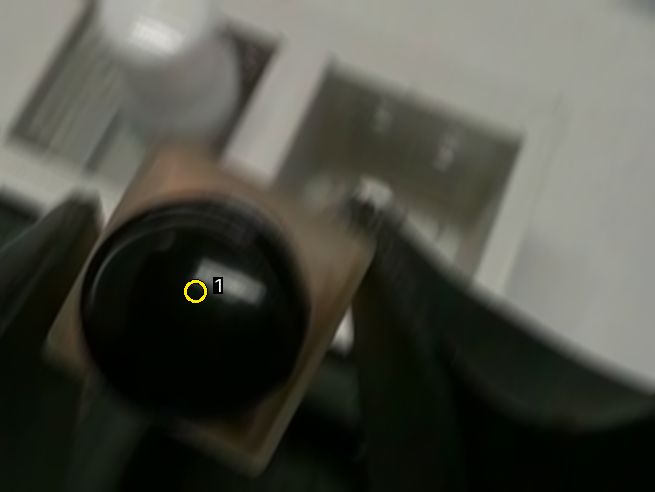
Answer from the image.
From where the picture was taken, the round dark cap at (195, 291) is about 110 millimeters away.
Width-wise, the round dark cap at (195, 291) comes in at 29 millimeters.
